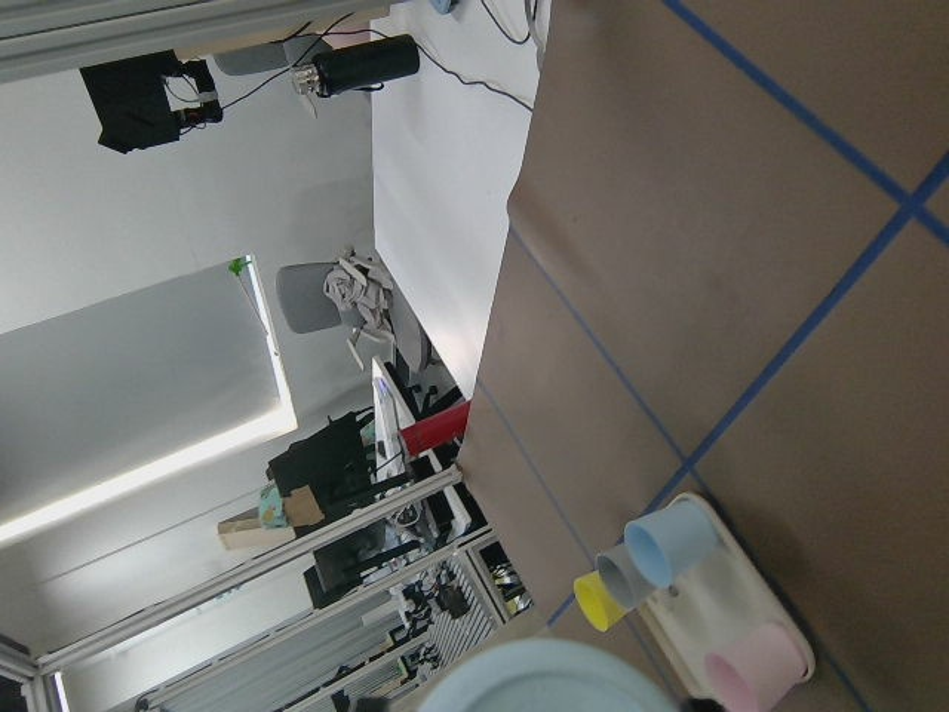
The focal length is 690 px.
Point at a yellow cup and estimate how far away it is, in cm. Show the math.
Location: (601, 608)
Edges: (579, 578), (613, 623)
Size in the image = sqrt((613 - 579)**2 + (623 - 578)**2) = 56 px
Physical size ~ 7.4 cm
Distance = focal length * physical size / size in the image = 690 * 7.4 / 56 = 91.2 cm
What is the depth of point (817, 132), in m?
0.486
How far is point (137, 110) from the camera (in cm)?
121.3
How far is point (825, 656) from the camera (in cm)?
68.4
